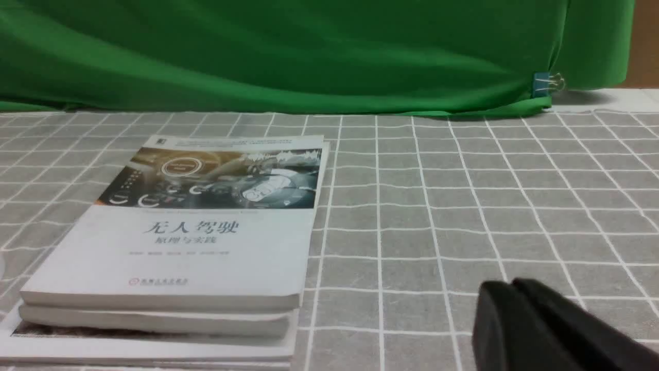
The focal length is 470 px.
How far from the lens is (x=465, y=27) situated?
0.589m

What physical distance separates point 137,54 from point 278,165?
1.040ft

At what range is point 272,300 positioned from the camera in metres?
0.293

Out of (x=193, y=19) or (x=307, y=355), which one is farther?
(x=193, y=19)

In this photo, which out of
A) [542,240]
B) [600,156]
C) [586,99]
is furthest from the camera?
[586,99]

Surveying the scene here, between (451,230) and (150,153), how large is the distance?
311 millimetres

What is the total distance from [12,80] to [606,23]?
784mm

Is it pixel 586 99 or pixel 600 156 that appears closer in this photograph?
pixel 600 156

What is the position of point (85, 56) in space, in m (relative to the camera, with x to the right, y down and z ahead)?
(-0.336, -0.182, 0.621)

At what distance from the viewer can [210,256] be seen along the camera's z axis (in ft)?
1.079

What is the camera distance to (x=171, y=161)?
465 mm

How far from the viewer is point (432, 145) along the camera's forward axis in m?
0.547

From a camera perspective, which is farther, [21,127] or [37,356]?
[21,127]

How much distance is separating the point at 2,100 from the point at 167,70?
25.2cm

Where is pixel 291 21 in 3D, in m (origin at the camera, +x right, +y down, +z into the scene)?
(-0.061, -0.218, 0.593)

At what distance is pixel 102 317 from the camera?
1.001 feet

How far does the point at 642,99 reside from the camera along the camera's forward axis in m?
0.644

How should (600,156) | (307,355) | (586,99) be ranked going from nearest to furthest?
(307,355) → (600,156) → (586,99)

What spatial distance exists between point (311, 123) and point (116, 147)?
0.238 metres

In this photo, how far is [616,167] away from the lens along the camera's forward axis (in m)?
0.491

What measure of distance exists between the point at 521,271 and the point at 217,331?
0.226m

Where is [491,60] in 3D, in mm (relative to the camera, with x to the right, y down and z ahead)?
(199, -174, 611)

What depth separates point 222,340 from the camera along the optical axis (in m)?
0.298
